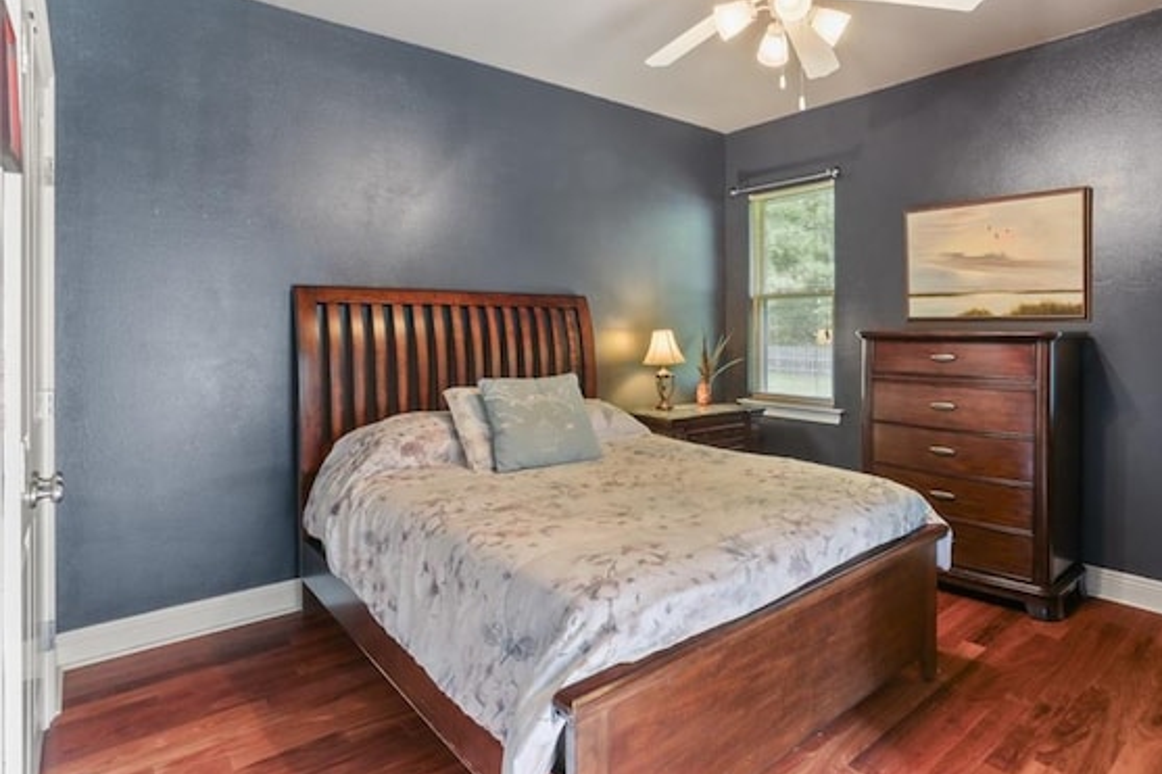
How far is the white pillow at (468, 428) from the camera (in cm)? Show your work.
Opposite edges: (460, 386), (482, 471)
Actual size ≈ 37.1 cm
Apparent size = √((482 - 460)² + (471 - 386)²) = 88 px
Focal length ≈ 670 px
Depth = focal length × actual size / apparent size = 670 × 37.1 / 88 = 282.5 cm
